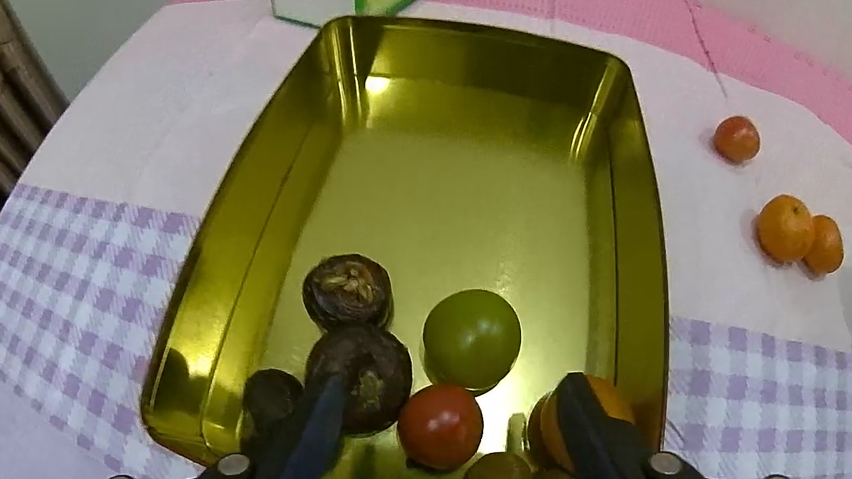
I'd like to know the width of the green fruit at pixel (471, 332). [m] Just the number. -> 0.036
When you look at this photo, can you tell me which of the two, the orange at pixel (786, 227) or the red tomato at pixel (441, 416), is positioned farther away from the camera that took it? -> orange
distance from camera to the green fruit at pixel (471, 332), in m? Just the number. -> 0.149
